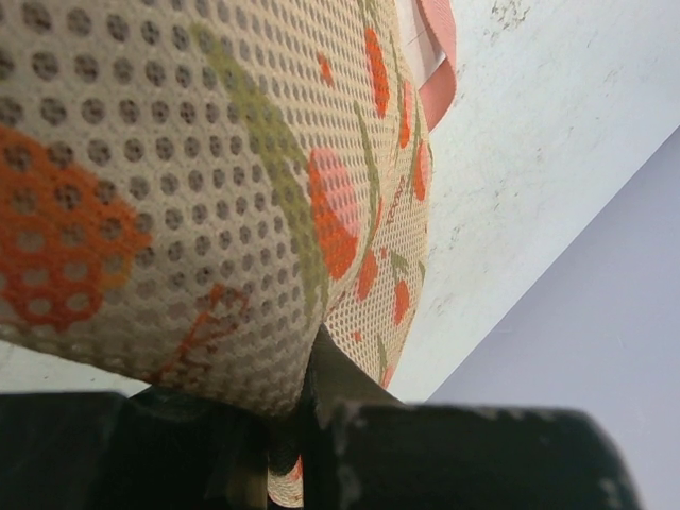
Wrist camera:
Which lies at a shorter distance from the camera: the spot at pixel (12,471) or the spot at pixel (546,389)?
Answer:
When the spot at pixel (12,471) and the spot at pixel (546,389) are compared by distance to the camera, the closer is the spot at pixel (12,471).
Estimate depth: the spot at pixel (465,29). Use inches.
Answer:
The distance from the camera to the spot at pixel (465,29) is 9.7 inches.
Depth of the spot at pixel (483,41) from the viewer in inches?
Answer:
The spot at pixel (483,41) has a depth from the camera of 10.4 inches.
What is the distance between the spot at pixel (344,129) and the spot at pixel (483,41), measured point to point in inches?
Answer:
The estimated distance from the spot at pixel (483,41) to the spot at pixel (344,129) is 7.6 inches.
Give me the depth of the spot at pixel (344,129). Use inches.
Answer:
The distance from the camera to the spot at pixel (344,129) is 4.4 inches.
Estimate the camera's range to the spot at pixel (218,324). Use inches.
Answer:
From the viewpoint of this photo, the spot at pixel (218,324) is 2.6 inches away.
